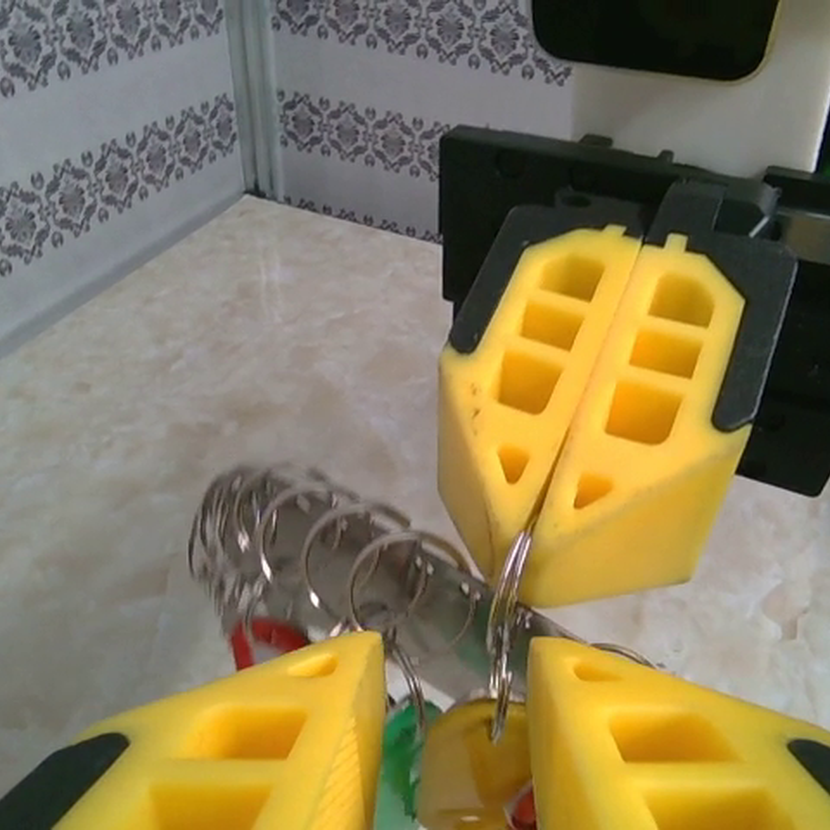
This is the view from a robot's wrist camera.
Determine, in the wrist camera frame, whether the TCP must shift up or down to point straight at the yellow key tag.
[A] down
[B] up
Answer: A
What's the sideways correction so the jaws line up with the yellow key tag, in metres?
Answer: 0.002 metres to the right
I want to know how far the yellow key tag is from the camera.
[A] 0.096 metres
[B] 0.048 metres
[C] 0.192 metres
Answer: A
